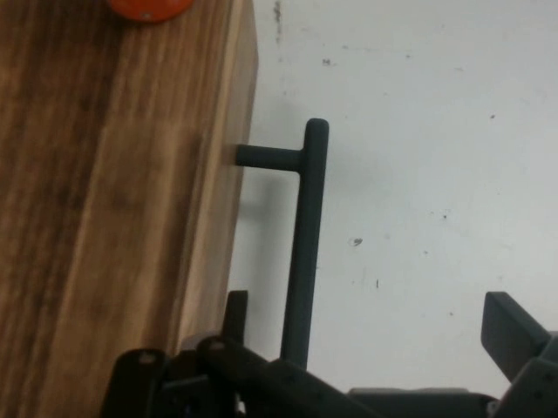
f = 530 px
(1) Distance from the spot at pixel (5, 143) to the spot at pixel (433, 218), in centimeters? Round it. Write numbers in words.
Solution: twenty-eight centimetres
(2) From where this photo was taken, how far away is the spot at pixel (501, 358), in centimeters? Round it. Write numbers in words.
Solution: sixteen centimetres
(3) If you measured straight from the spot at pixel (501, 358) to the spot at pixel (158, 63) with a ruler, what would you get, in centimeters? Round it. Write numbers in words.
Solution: twenty centimetres
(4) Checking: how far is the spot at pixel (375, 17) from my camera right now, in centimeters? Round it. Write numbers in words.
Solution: forty-three centimetres
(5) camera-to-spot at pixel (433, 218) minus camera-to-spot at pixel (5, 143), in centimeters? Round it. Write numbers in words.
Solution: thirteen centimetres
